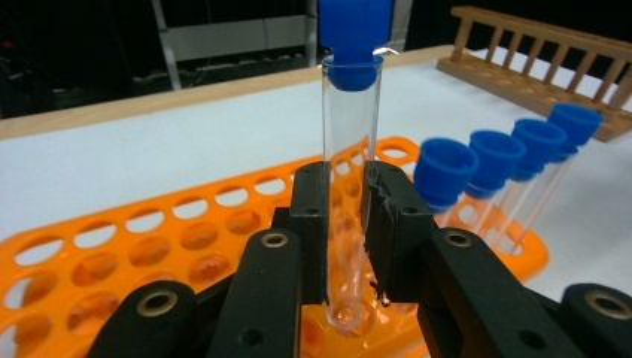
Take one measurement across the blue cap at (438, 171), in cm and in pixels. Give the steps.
Actual size ≈ 1.4 cm
Edges: (419, 159), (463, 187)
Size in pixels = √((463 − 419)² + (187 − 159)²) = 52 px
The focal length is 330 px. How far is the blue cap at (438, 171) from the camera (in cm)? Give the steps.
Depth = focal length × actual size / size in pixels = 330 × 1.4 / 52 = 8.9 cm
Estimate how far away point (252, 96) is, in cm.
39.5
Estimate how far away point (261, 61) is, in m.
2.20
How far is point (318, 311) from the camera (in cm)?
12.2
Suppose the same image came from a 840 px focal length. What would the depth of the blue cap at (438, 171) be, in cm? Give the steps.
Depth = focal length × actual size / size in pixels = 840 × 1.4 / 52 = 22.6 cm
